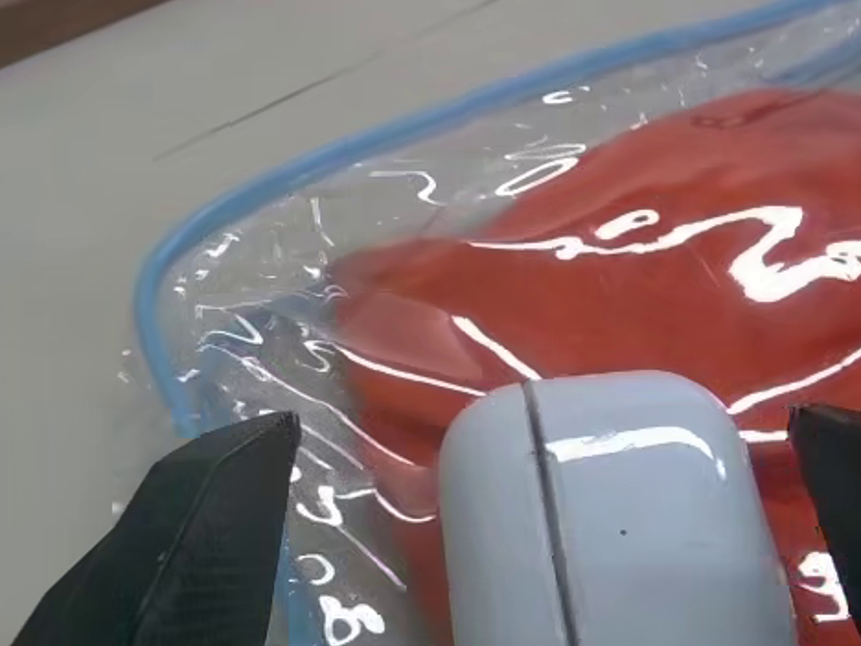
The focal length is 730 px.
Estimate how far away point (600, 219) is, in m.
0.146
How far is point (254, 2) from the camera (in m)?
0.252
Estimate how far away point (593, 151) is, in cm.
16.2
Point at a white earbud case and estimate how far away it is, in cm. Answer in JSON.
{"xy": [615, 553], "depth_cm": 9.3}
